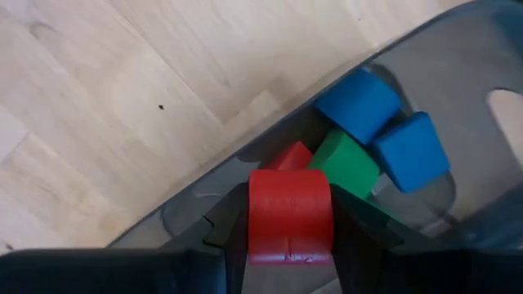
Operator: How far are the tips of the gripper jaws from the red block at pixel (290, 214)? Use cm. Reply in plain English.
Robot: Straight-line range from the fingertips to the red block at pixel (290, 214): 2.0 cm.
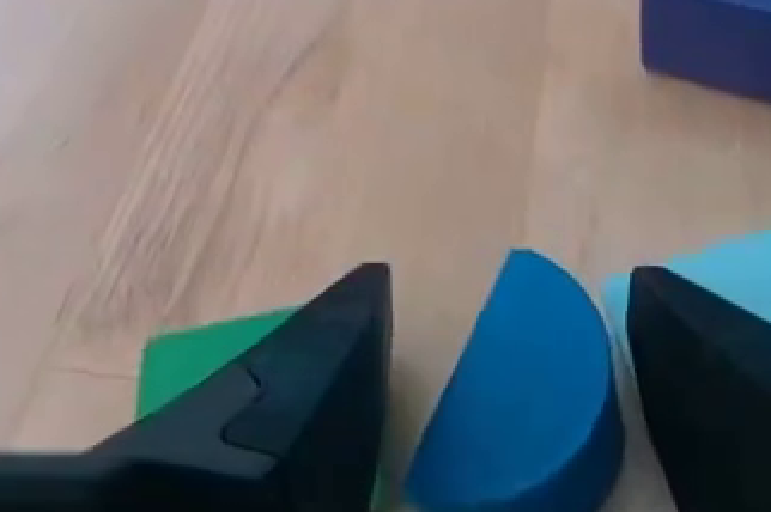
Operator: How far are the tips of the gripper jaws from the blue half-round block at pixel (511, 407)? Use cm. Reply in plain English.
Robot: Straight-line range from the fingertips to the blue half-round block at pixel (511, 407): 1.5 cm.
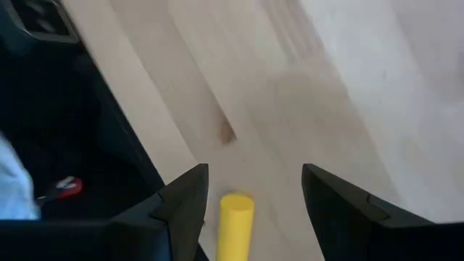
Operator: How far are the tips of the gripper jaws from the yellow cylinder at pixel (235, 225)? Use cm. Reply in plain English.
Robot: Straight-line range from the fingertips to the yellow cylinder at pixel (235, 225): 10.8 cm.
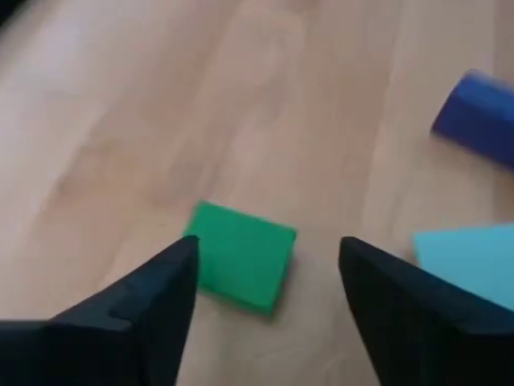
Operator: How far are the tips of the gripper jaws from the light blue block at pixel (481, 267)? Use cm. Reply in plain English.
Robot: Straight-line range from the fingertips to the light blue block at pixel (481, 267): 6.6 cm.
